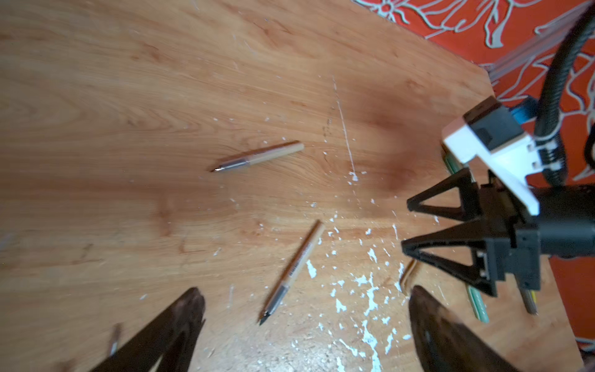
Is the spot at pixel (530, 245) less than 300mm from the camera?

yes

Is the spot at pixel (509, 262) less than 80mm from the camera?

no

Is the spot at pixel (405, 30) less than 300mm from the camera?

no

Is the spot at pixel (454, 145) less than 300mm from the camera?

yes

Is the spot at pixel (268, 162) less than 120mm from the camera?

no

